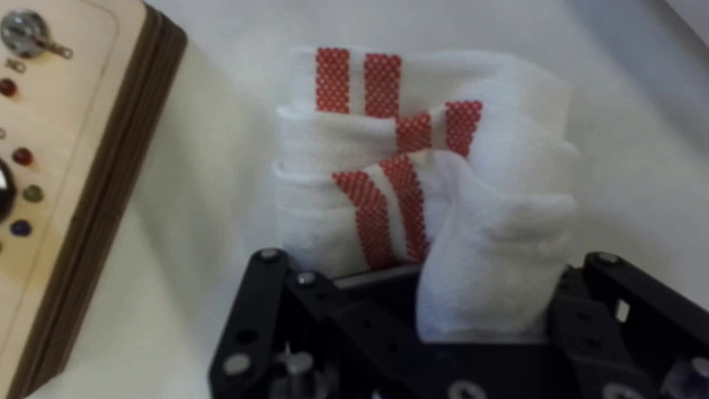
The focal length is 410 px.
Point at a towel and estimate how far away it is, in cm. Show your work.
Position in the image: (427, 155)
Edges: (276, 192), (573, 199)
Size in pixels = √((573 − 276)² + (199 − 192)²) = 297 px
Actual size ≈ 8.8 cm
Distance from the camera = focal length × actual size ÷ size in pixels = 410 × 8.8 ÷ 297 = 12.1 cm
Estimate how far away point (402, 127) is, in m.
0.126
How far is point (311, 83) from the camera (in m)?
0.124
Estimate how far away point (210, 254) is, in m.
0.163
